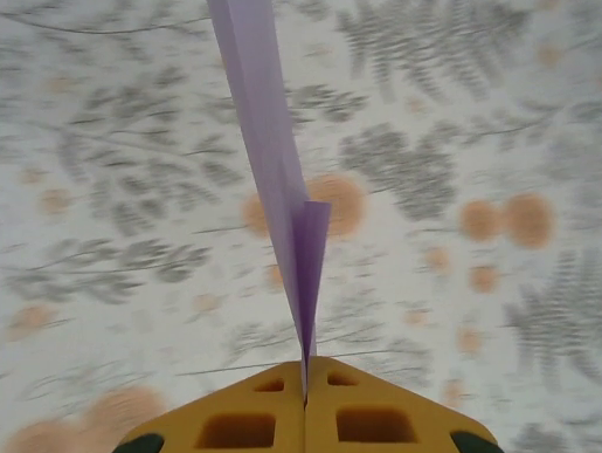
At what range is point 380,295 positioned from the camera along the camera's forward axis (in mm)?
295

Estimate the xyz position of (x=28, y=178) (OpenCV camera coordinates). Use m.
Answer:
(-0.150, -0.026, 0.249)

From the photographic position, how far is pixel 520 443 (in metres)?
0.31

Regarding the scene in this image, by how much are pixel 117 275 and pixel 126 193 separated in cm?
4.6

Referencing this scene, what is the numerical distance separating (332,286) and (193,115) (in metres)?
0.13

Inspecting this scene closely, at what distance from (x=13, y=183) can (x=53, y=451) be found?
0.14 meters

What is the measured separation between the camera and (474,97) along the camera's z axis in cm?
32.8

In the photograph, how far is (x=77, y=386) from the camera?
0.806 feet

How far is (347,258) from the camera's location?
0.957 ft

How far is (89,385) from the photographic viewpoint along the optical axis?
0.25 m

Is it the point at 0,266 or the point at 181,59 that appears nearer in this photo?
the point at 0,266

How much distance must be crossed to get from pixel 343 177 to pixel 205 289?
0.11 m

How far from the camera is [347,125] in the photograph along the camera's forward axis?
301 millimetres

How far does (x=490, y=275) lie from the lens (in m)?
0.32

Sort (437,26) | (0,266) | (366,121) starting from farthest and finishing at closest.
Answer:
(437,26)
(366,121)
(0,266)

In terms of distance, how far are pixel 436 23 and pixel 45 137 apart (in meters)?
0.27

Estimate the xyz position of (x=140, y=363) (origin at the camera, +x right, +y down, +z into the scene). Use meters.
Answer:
(-0.088, 0.075, 0.255)

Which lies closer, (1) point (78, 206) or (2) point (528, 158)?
(1) point (78, 206)

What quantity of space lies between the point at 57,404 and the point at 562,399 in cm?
32.1

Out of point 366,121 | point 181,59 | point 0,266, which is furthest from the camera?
point 366,121

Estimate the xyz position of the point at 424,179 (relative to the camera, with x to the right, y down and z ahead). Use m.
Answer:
(0.084, -0.032, 0.311)

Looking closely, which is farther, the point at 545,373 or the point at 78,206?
the point at 545,373

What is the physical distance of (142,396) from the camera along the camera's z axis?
0.25 meters
